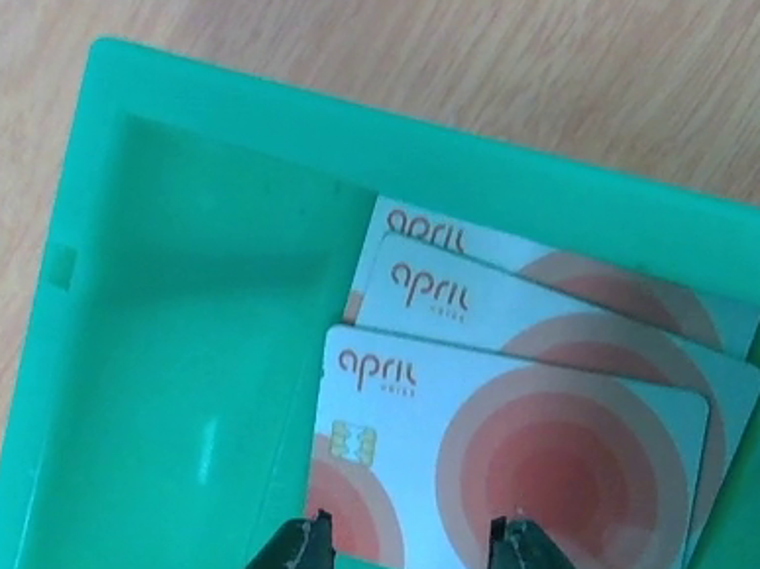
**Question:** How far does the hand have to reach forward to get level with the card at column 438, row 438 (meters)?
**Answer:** Around 0.071 m forward.

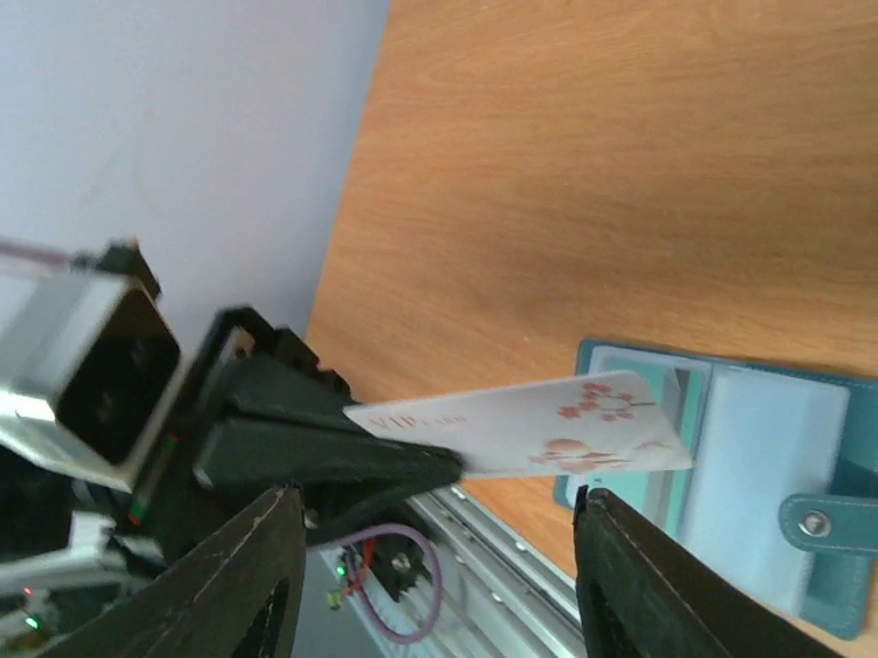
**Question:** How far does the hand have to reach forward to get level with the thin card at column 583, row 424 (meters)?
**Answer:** Around 0.038 m forward.

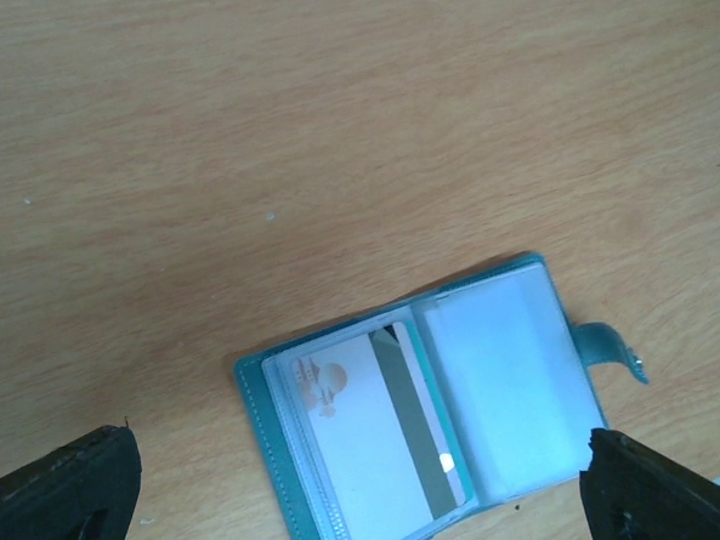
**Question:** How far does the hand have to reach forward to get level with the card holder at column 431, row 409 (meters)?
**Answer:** Around 0.093 m forward.

